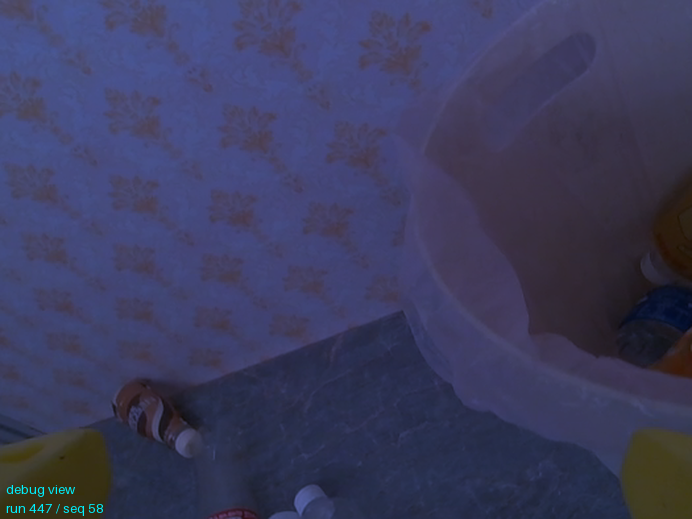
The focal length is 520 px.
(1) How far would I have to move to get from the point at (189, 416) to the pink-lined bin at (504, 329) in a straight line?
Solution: 0.636 meters
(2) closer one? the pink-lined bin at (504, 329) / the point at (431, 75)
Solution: the pink-lined bin at (504, 329)
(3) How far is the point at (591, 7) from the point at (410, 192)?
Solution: 0.163 meters
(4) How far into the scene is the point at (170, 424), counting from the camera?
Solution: 0.668 meters
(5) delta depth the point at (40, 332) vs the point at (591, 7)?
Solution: 0.399 meters
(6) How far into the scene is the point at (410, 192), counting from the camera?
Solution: 0.233 meters
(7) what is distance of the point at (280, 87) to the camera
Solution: 0.416 meters
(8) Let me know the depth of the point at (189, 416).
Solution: 0.714 meters
